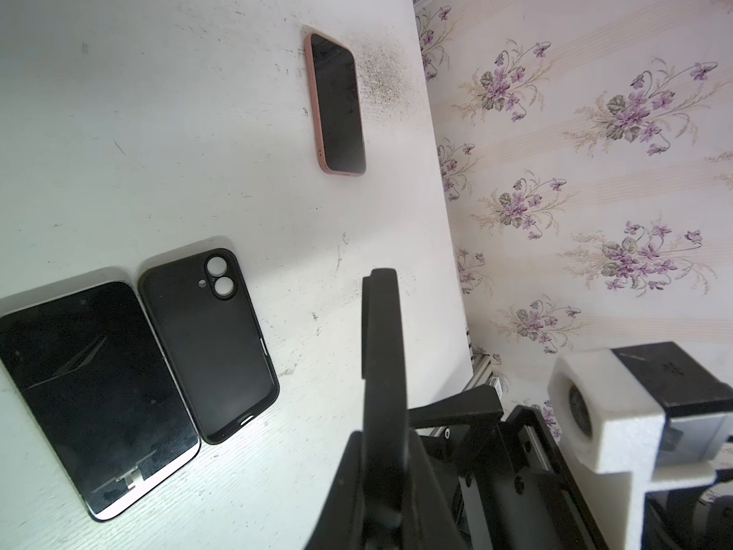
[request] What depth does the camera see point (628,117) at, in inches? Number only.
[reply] 17.9
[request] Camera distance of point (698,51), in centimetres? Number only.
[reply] 38.9
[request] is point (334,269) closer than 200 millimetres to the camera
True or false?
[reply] false
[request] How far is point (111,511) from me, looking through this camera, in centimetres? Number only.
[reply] 23.0
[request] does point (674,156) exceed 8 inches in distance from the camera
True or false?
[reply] true
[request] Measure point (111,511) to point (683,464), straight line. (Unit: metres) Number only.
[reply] 0.329
